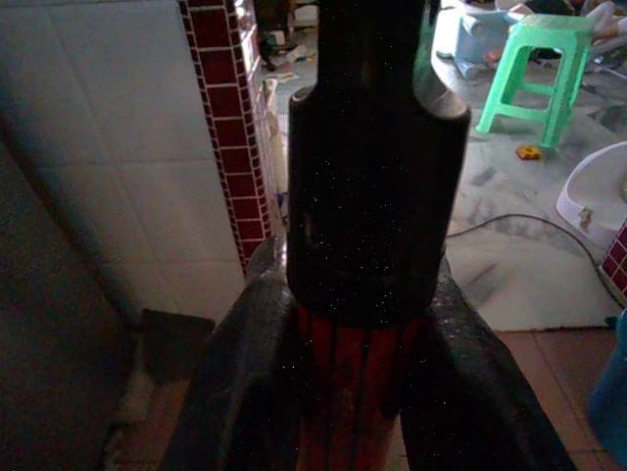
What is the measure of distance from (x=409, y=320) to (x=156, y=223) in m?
0.766

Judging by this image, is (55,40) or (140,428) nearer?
(55,40)

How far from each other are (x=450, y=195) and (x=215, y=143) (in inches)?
24.58

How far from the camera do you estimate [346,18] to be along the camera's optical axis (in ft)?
0.184

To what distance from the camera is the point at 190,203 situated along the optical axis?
0.723 metres

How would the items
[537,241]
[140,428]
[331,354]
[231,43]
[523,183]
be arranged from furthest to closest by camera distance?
[523,183] → [537,241] → [140,428] → [231,43] → [331,354]

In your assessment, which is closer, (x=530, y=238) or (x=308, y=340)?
(x=308, y=340)

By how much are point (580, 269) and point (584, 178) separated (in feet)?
1.027

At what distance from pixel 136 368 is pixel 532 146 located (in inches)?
59.21

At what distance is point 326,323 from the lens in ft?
0.204

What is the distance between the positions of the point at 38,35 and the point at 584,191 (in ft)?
4.436

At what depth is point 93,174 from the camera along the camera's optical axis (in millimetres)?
696

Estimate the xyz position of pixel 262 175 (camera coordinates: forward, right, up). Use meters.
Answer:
(0.679, -0.090, 0.100)

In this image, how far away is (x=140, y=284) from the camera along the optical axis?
2.882ft

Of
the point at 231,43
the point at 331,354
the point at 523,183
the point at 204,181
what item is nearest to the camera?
the point at 331,354

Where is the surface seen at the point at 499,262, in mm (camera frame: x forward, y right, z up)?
(1108, 513, -79)

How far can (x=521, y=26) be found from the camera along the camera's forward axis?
142.5cm

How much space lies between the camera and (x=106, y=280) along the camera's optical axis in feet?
2.721

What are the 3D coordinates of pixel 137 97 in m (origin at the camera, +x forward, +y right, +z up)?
(0.599, -0.266, 0.204)

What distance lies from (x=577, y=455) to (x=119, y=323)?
3.073ft

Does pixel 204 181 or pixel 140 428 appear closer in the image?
pixel 204 181

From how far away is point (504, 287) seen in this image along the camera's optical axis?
1043 millimetres

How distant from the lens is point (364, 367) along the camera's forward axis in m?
0.065
